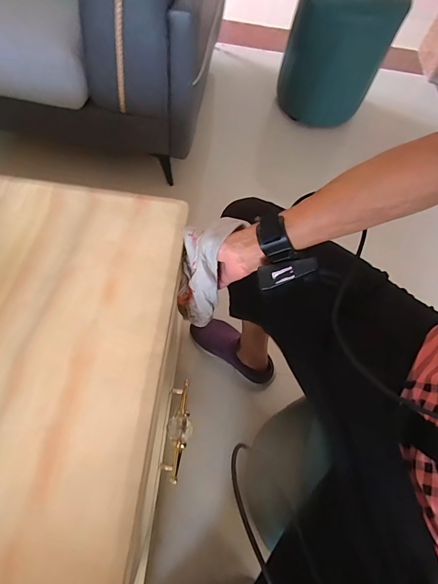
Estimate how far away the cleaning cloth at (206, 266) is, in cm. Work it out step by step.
Edge pixels: (230, 217), (189, 323)
Physical size: about 17.0 cm
Size in pixels = sqrt((230 - 189)^2 + (323 - 217)^2) = 114 px
Focal length: about 340 px
Depth = focal length * physical size / size in pixels = 340 * 17.0 / 114 = 50.7 cm
